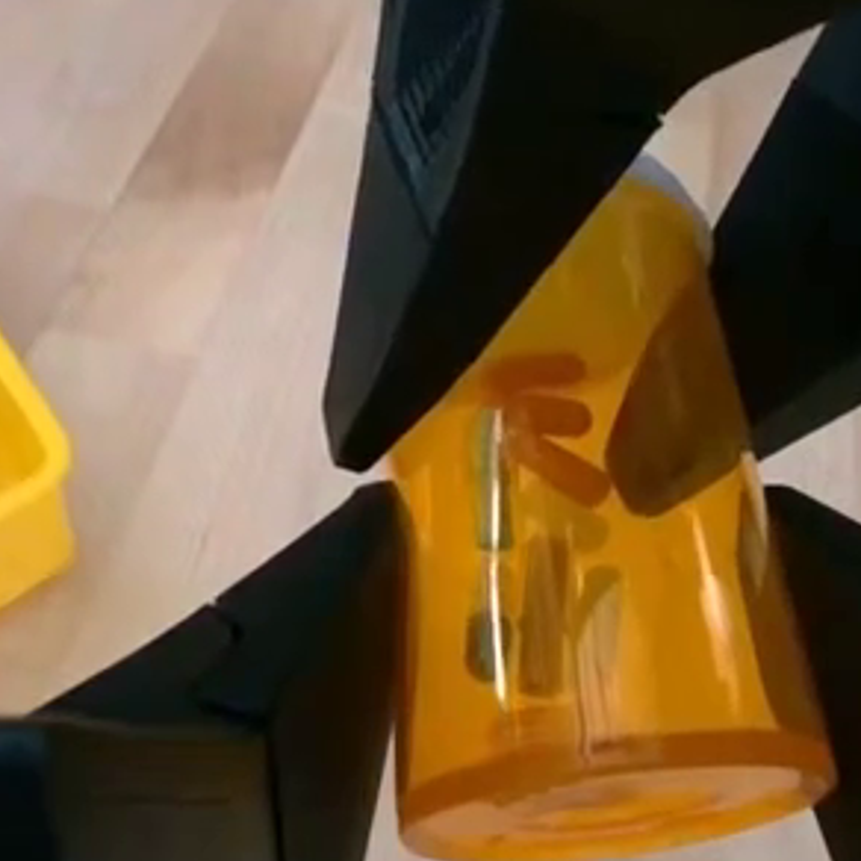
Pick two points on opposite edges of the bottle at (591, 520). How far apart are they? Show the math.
Actual size ≈ 3.6 cm
Endpoints: (407, 564), (760, 480)
Size in the image = √((760 − 407)² + (564 − 480)²) = 363 px
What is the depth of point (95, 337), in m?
0.276
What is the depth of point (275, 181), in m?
0.315
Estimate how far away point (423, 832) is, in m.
0.087
